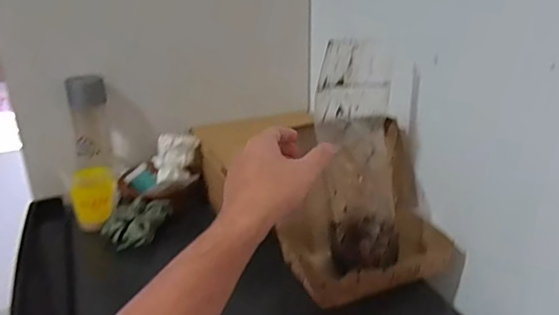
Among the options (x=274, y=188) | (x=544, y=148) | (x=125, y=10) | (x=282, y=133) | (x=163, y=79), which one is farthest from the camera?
(x=163, y=79)

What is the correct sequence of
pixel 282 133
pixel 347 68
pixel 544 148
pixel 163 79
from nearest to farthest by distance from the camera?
1. pixel 282 133
2. pixel 347 68
3. pixel 544 148
4. pixel 163 79

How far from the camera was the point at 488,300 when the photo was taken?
697 mm

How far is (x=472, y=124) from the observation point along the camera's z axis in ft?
2.435

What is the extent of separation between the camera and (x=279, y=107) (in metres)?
1.137

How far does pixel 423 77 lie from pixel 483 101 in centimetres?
9.7

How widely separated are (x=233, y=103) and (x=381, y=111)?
498mm

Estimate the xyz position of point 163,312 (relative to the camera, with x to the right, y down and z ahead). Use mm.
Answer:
(-85, 113, 365)

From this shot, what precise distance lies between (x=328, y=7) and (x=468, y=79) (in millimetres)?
266

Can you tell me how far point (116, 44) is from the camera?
91.6cm

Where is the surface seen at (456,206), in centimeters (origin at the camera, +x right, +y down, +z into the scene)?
(26.1, 7.2, 73.6)

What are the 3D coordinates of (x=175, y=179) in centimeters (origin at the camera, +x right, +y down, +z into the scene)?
(-17.1, 3.6, 82.0)

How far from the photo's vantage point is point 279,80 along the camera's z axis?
1.118 m

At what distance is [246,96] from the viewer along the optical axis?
43.74 inches

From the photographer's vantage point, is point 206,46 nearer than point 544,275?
No

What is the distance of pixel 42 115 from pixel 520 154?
0.758 metres

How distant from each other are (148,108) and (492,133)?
0.646 m

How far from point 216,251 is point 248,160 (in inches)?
4.13

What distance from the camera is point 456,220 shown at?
0.733m

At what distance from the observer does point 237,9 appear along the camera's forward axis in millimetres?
1033

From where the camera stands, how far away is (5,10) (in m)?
0.741

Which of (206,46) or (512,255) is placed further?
(206,46)

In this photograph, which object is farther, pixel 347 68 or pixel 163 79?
pixel 163 79
